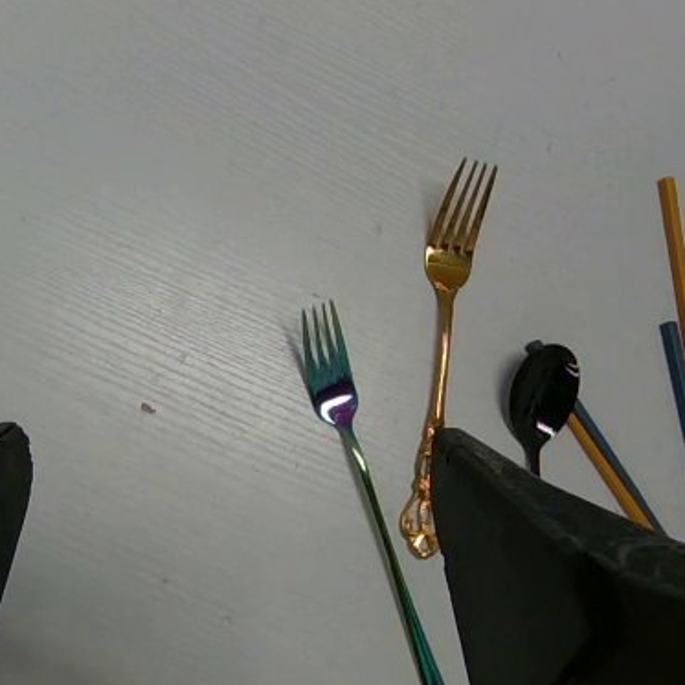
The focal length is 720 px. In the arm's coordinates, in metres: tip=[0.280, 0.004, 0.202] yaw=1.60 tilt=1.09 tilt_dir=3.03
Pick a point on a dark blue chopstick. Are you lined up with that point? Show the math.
Dark blue chopstick: pixel (680, 381)
Spot straight below the gripper: (132, 470)
Error right in the image ~ 0.303 m
Error up in the image ~ 0.053 m
Image right, in the arm's axes = (cos(yaw), sin(yaw)) = (cos(1.60), sin(1.60)) = (-0.029, 1.000)
Image up, in the arm's axes = (-sin(yaw), cos(yaw)) = (-1.000, -0.029)
Move = error right * image right + error up * image up = 0.303 * (-0.029, 1.000) + 0.053 * (-1.000, -0.029) = (-0.062, 0.301) m
Target = tip + move = (0.280, 0.004) + (-0.062, 0.301) = (0.218, 0.305) m
Length of the move = sqrt((-0.062)**2 + 0.301**2) = 0.307 m
Lined up (within 0.02 m)? 0.307 >= 0.02, so no
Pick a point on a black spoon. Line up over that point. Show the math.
Black spoon: pixel (546, 382)
Spot straight below the gripper: (132, 470)
Error right in the image ~ 0.203 m
Error up in the image ~ 0.045 m
Image right, in the arm's axes = (cos(yaw), sin(yaw)) = (cos(1.60), sin(1.60)) = (-0.029, 1.000)
Image up, in the arm's axes = (-sin(yaw), cos(yaw)) = (-1.000, -0.029)
Move = error right * image right + error up * image up = 0.203 * (-0.029, 1.000) + 0.045 * (-1.000, -0.029) = (-0.051, 0.202) m
Target = tip + move = (0.280, 0.004) + (-0.051, 0.202) = (0.229, 0.206) m
Length of the move = sqrt((-0.051)**2 + 0.202**2) = 0.208 m
Lined up to begin with (within 0.02 m)? 0.208 >= 0.02, so no
